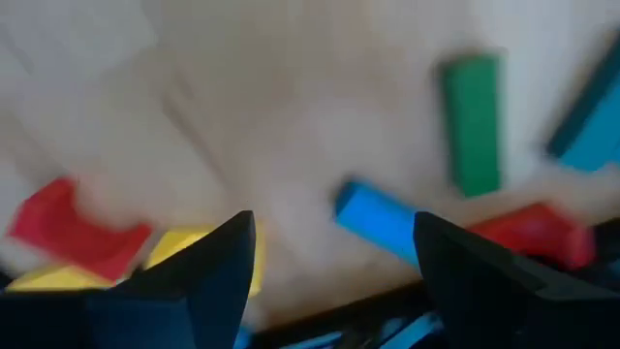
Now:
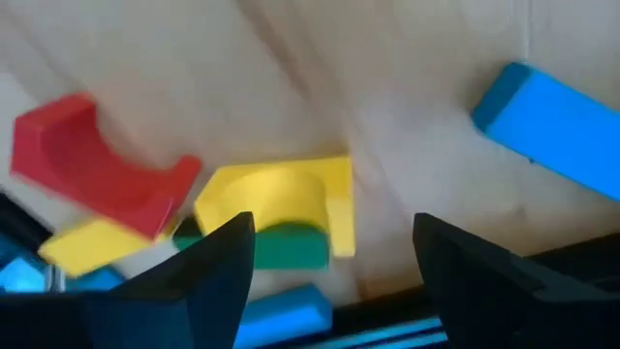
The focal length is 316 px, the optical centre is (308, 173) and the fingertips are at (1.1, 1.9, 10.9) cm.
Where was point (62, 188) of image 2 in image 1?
[46, 245]
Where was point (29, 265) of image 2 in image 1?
out of view
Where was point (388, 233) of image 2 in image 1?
[290, 275]
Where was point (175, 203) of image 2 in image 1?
[132, 255]
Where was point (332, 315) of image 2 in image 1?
[250, 338]
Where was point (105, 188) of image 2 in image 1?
[80, 247]
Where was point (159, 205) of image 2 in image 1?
[120, 256]
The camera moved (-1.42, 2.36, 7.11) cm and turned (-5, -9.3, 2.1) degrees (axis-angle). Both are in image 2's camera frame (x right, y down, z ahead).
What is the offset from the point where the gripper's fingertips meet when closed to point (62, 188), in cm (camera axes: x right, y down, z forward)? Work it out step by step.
Match in image 1: (46, 245)
Lens distortion: small
With the camera's turn undone = (46, 245) rotated by (5, 9.3, -2.1) degrees = (128, 218)
Disparity in x = 128 - 62 = 66 px
Pixels from centre = 128 - 308 = -180 px
Depth = (focal length * move right - pixels from centre * move ahead) / disparity = (316 * (-1.42) - (-180) * 7.11) / 66 = (-448.72 - (-1279.8)) / 66 = 831.08 / 66 = 12.6 cm
Right of the camera = (x - centre x) * depth / focal length = (62 - 308) * 12.6 / 316 = -9.8 cm
Down from the camera = (y - centre y) * depth / focal length = (188 - 173) * 12.6 / 316 = 0.6 cm
From the fingertips = (right, down, depth) - fingertips = (-9.8, 0.6, 12.6) - (1.1, 1.9, 10.9) = (-10.9, -1.3, 1.7) cm
Between the fingers? no
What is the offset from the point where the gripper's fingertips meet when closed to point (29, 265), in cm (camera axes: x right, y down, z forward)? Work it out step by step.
Match in image 1: out of view, so can't triangulate
Depth by eye ~ 18.8 cm
Right of the camera ~ -16.8 cm
Down from the camera ~ 5.5 cm
From the fingertips = (right, down, depth) - fingertips = (-16.8, 5.5, 18.8) - (1.1, 1.9, 10.9) = (-17.9, 3.6, 7.9) cm
Between the fingers? no
